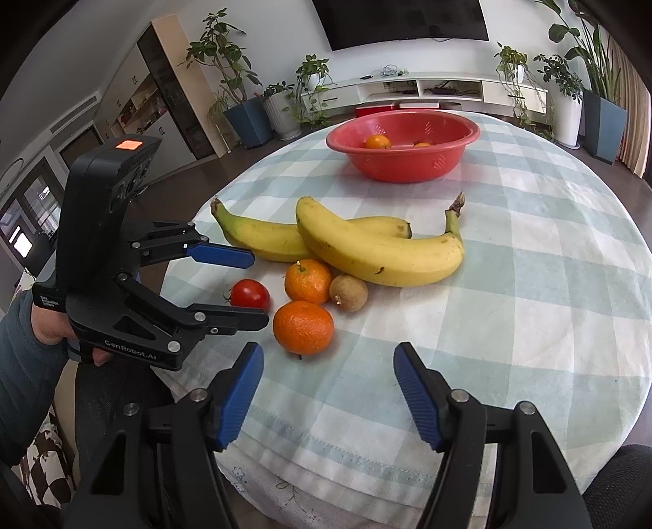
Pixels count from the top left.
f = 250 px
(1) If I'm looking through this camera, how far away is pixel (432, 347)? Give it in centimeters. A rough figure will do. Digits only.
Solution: 14
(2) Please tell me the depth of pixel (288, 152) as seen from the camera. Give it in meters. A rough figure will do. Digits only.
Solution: 0.44
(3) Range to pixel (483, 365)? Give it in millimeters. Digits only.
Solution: 125
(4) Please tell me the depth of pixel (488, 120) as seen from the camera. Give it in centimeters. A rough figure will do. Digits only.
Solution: 36
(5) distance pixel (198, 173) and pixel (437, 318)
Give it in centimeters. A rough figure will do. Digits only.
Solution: 324
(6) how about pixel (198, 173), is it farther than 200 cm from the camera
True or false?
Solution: true
